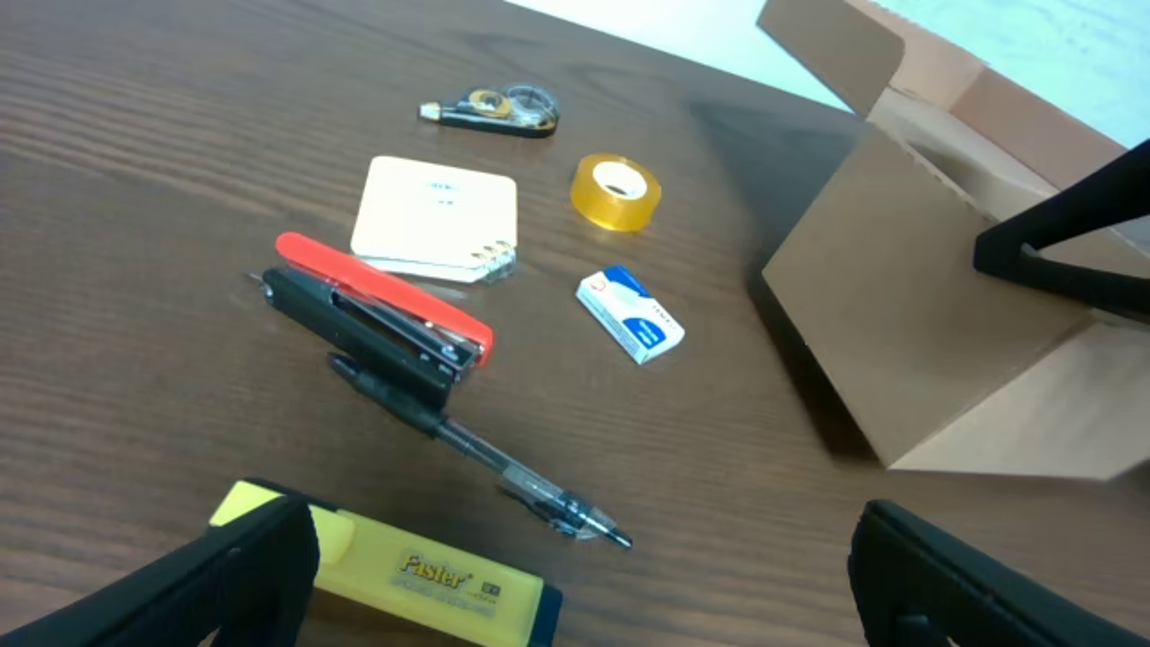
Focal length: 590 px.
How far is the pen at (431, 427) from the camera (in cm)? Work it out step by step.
Physical span ~ 13.1 cm
Edges: (329, 364), (602, 534)
Apparent span = sqrt((602 - 329)**2 + (534 - 364)**2) = 322 px
Depth = focal length * physical span / apparent span = 590 * 13.1 / 322 = 24.0 cm
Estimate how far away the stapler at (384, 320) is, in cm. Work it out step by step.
Physical span ~ 9.3 cm
Edges: (283, 259), (468, 371)
Apparent span = sqrt((468 - 283)**2 + (371 - 259)**2) = 216 px
Depth = focal length * physical span / apparent span = 590 * 9.3 / 216 = 25.4 cm
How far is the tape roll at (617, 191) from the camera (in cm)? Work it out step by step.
Physical span ~ 5.2 cm
Edges: (578, 175), (653, 212)
Apparent span = sqrt((653 - 578)**2 + (212 - 175)**2) = 84 px
Depth = focal length * physical span / apparent span = 590 * 5.2 / 84 = 36.5 cm
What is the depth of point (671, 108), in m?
0.496
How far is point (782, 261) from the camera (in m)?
0.327
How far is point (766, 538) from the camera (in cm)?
25.5
